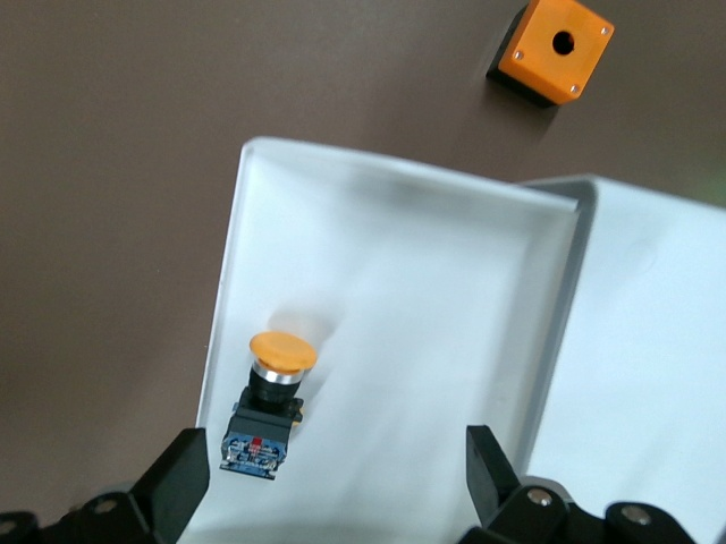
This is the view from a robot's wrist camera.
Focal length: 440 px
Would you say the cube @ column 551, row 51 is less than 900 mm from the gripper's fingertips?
yes
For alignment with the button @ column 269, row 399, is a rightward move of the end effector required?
no
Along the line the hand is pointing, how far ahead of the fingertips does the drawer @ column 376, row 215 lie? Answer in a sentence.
In the pointing direction, the distance still to close between the jaws and the drawer @ column 376, row 215 is 11.7 cm.
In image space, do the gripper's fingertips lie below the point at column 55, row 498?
No.
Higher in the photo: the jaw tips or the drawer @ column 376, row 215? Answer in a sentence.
The drawer @ column 376, row 215 is higher in the photo.
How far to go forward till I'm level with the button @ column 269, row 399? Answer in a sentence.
The axial distance from the jaws to the button @ column 269, row 399 is 8.8 cm.
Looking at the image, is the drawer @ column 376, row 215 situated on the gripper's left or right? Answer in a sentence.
To line up with the drawer @ column 376, row 215, the gripper must shift right.
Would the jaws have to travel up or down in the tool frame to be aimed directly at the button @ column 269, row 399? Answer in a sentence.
For pointing at the button @ column 269, row 399, the required vertical shift in the gripper's own frame is down.
